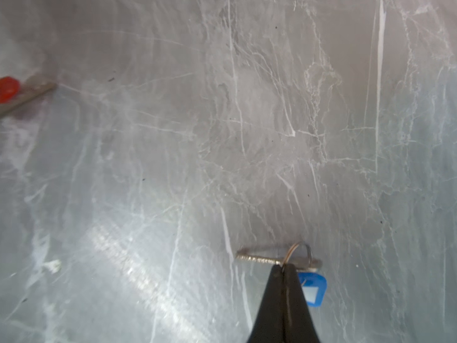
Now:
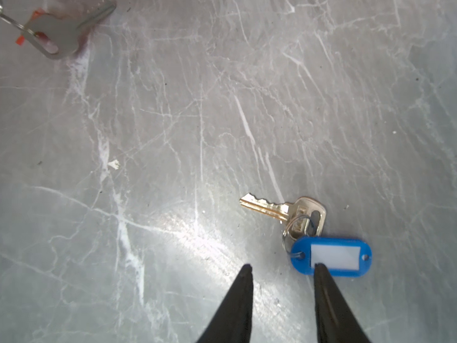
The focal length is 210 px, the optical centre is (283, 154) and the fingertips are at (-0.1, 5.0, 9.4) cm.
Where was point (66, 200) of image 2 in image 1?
out of view
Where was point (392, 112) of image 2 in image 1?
[358, 248]
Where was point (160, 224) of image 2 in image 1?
out of view
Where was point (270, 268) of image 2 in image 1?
out of view
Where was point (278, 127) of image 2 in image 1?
[259, 248]
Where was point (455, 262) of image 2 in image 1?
out of view
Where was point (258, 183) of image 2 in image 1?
[229, 303]
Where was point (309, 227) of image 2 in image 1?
out of view
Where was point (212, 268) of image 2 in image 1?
out of view
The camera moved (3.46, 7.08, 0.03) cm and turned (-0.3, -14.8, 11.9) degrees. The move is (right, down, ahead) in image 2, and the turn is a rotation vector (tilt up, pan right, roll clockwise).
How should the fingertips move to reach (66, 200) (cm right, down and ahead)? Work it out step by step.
Match in image 1: out of view, so can't triangulate
Estimated depth ≈ 13.9 cm
Right of the camera = (x − centre x) × depth / focal length = (66 − 283) × 13.9 / 210 = -14.4 cm
Down from the camera = (y − centre y) × depth / focal length = (200 − 154) × 13.9 / 210 = 3.0 cm
Offset = (right, down, depth) − fingertips = (-14.4, 3.0, 13.9) − (-0.1, 5.0, 9.4) = (-14.3, -2.0, 4.5) cm
Would closing now pinch that exact spot? no
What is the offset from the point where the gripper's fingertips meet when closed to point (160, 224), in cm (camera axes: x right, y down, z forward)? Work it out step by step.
Match in image 1: out of view, so can't triangulate
Estimated depth ≈ 13.5 cm
Right of the camera ≈ -7.9 cm
Down from the camera ≈ 4.2 cm
Offset = (right, down, depth) − fingertips = (-7.9, 4.2, 13.5) − (-0.1, 5.0, 9.4) = (-7.8, -0.8, 4.1) cm
Would closing now pinch that exact spot? no
